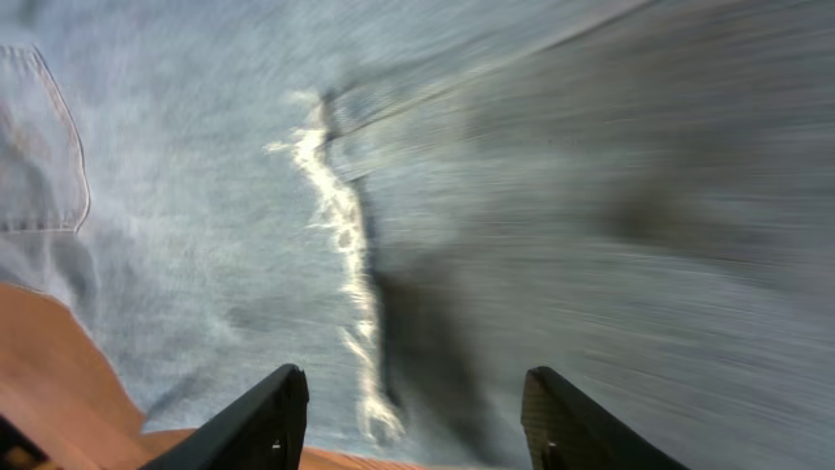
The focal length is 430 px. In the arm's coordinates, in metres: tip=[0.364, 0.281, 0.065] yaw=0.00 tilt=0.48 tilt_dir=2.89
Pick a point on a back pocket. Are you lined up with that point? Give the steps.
Back pocket: at (45, 196)
Where the gripper would land: (500, 276)
Offset right in the picture: about -0.343 m
Offset up in the picture: about -0.007 m (measured parallel to the ground, though from here the point appears above the landing spot)
Picture right, in the arm's axes = (cos(yaw), sin(yaw)) = (cos(0.00), sin(0.00)) = (1.000, 0.000)
Picture up, in the arm's axes = (-sin(yaw), cos(yaw)) = (0.000, 1.000)
Move = offset right * picture right + offset up * picture up = -0.343 * (1.000, 0.000) + (-0.007) * (0.000, 1.000) = (-0.343, -0.007) m
Target = tip + move = (0.364, 0.281) + (-0.343, -0.007) = (0.021, 0.274) m
Length of the move = sqrt((-0.343)^2 + (-0.007)^2) = 0.343 m
Lined up (within 0.02 m)? 0.343 >= 0.02, so no
